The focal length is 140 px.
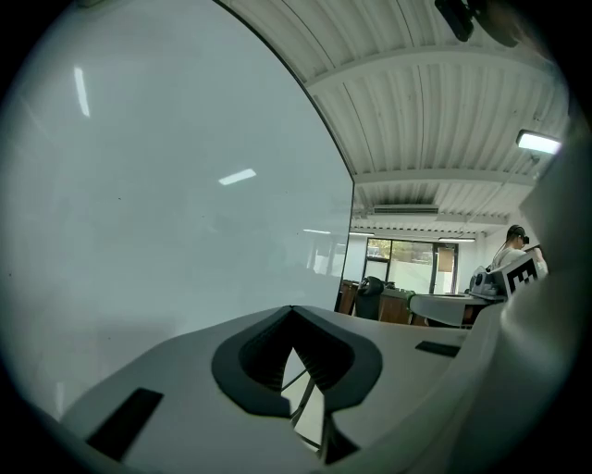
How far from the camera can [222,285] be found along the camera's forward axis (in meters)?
0.176

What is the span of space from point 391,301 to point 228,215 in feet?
6.585

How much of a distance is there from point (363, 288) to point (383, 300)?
0.707 m

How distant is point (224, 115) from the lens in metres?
0.150

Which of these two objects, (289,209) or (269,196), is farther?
(289,209)

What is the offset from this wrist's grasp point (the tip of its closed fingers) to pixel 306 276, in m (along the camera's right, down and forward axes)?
(0.021, 0.056, 0.251)

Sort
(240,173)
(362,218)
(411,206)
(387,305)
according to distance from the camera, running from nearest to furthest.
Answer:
(240,173) < (387,305) < (411,206) < (362,218)

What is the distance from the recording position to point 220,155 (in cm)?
16.0

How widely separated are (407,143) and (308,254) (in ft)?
7.256

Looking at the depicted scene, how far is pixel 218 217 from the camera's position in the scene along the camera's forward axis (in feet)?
0.554

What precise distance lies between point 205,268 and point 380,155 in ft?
8.116

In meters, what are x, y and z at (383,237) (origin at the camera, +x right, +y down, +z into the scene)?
(3.042, 0.079, 4.396)

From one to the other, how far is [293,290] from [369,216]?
3441 mm

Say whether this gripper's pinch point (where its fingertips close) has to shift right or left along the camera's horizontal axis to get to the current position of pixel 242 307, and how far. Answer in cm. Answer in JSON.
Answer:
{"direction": "left", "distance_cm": 9.4}

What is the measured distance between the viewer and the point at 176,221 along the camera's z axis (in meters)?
0.127

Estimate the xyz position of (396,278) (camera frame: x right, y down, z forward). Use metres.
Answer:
(3.456, 1.481, 4.096)

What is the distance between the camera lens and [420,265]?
145.49 inches

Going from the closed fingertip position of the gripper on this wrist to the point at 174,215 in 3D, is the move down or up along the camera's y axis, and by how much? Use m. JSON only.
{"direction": "up", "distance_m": 0.075}

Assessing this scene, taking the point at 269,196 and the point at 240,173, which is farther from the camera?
the point at 269,196

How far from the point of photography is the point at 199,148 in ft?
0.443

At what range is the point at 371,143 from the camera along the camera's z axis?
1.603 meters

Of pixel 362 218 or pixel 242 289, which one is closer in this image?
pixel 242 289

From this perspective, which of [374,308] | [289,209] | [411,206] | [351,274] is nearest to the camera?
[289,209]

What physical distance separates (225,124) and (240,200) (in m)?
0.114

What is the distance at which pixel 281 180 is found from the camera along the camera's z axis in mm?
260

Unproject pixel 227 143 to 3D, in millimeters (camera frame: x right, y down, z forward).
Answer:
(-96, -128, 164)

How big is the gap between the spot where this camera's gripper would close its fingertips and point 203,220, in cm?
14.6
